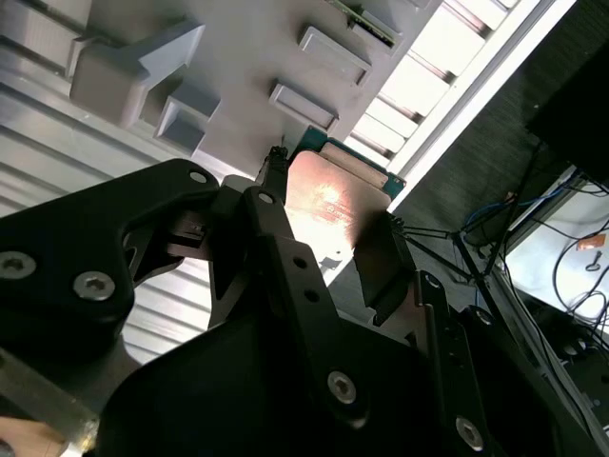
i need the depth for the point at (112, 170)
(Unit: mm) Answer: The point at (112, 170) sits about 359 mm away.
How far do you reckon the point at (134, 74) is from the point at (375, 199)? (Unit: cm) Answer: Looks like 12.2 cm.
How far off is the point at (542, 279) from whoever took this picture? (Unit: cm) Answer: I'd estimate 137.3 cm.
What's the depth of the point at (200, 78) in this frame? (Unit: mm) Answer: Around 302 mm.
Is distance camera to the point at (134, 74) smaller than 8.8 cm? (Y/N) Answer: N
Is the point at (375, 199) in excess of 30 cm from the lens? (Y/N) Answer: N
